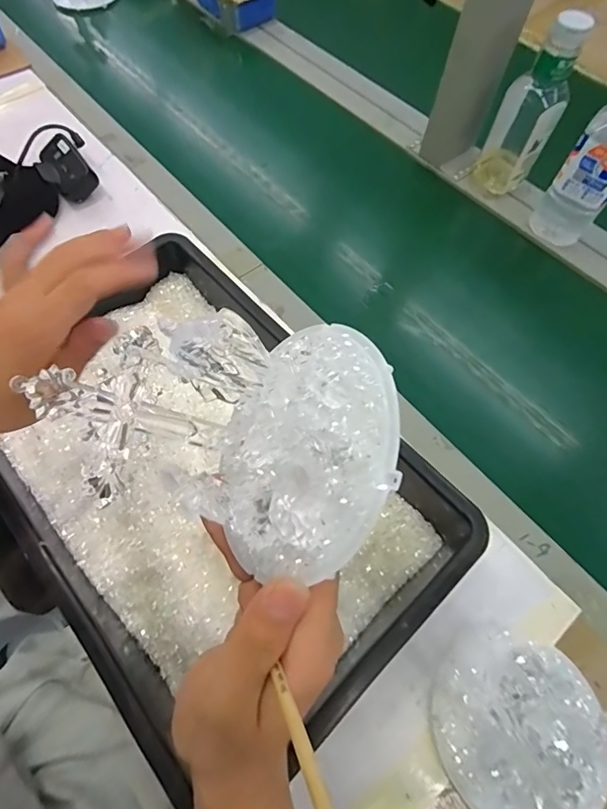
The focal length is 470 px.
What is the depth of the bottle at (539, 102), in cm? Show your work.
Edge pixels: (585, 12), (486, 192)
True span ≈ 25.6 cm
Span in the image = √((585 - 486)² + (192 - 12)²) = 205 px
Depth = focal length · true span / span in the image = 470 · 25.6 / 205 = 58.7 cm
